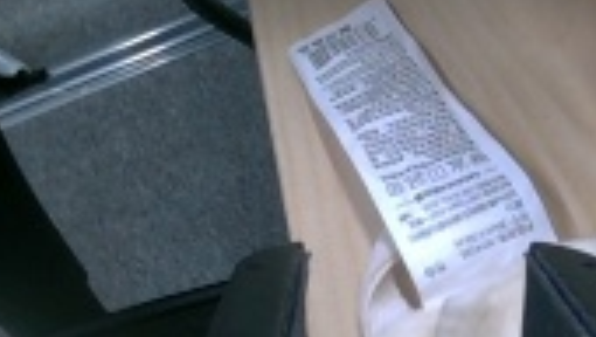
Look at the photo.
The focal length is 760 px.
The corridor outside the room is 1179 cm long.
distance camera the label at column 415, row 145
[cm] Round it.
That's 17 centimeters.

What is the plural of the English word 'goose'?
Geese

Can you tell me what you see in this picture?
A white label covered in printed text lies on a light wooden surface next to some pale material, with dark gripper fingers at the bottom and a grey floor on the left.

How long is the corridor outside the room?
1179 cm

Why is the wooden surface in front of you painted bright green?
It isn't green; the wooden surface is a light tan colour.

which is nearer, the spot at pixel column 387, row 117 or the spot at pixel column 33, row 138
The closer one is the spot at pixel column 387, row 117.

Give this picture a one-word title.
Label

